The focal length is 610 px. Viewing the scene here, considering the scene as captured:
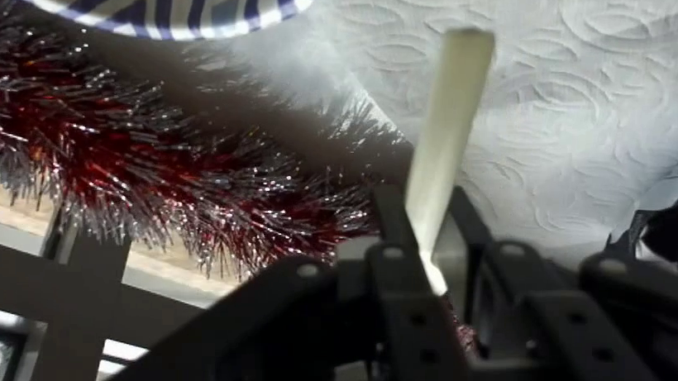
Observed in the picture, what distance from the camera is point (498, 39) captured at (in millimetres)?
237

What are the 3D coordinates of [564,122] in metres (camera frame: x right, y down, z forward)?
(0.102, -0.031, 0.278)

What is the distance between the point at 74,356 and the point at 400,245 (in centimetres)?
38.5

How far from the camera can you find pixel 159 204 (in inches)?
11.37

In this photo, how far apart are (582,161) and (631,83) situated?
60 mm

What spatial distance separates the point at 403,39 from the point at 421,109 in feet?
0.152

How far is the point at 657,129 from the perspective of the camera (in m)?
0.278

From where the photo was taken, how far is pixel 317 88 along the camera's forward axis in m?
0.271

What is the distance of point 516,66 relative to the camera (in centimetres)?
24.9

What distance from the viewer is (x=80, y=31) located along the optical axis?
0.816 feet

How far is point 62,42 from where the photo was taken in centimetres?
24.8

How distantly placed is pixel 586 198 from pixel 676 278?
223 millimetres

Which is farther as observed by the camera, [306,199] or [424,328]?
[306,199]

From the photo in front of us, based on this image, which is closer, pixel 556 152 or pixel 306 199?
pixel 556 152

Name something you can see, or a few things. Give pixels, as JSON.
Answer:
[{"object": "white spoon", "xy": [450, 117]}]

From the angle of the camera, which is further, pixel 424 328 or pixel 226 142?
pixel 226 142

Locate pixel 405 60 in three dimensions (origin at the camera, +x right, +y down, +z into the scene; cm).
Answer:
(2.7, -5.4, 25.1)

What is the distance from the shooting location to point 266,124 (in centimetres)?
29.8
